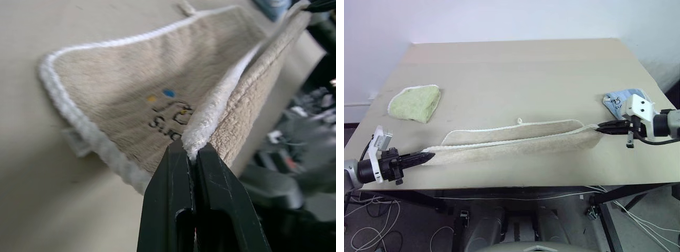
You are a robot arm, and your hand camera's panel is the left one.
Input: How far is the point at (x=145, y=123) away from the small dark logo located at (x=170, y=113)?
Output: 3.2 centimeters
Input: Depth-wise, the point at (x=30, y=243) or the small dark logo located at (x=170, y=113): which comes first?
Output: The point at (x=30, y=243)
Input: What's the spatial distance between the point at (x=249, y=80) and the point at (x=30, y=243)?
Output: 16.2 centimeters
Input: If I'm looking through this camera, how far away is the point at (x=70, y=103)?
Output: 14.9 centimeters
